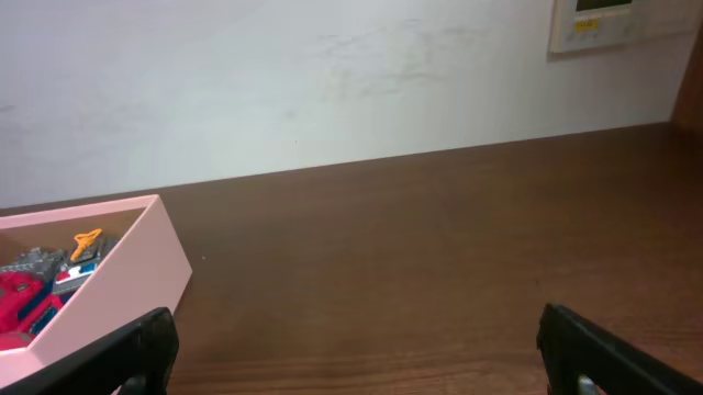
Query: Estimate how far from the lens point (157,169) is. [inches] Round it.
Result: Approximately 25 in.
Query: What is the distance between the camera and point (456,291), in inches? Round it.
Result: Roughly 13 in.
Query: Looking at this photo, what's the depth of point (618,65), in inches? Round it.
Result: I'd estimate 22 in.
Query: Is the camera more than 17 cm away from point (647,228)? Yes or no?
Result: yes
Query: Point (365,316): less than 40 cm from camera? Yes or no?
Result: yes
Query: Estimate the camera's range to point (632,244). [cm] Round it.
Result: 36 cm, roughly.
